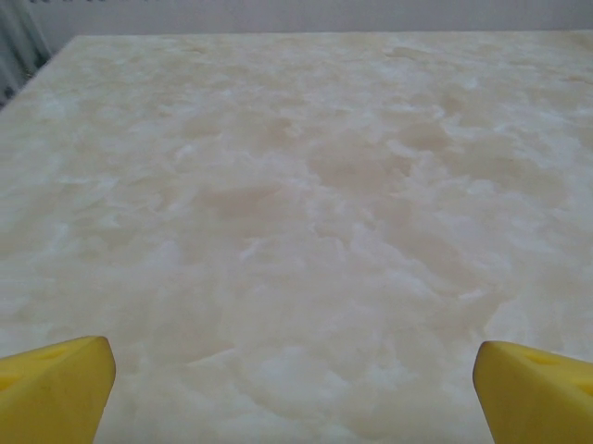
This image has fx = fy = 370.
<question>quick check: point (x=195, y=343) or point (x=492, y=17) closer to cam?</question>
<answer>point (x=195, y=343)</answer>
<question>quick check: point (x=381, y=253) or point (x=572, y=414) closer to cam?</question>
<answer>point (x=572, y=414)</answer>
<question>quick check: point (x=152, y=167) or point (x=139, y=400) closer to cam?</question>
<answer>point (x=139, y=400)</answer>
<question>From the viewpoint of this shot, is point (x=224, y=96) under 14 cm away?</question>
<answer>no</answer>
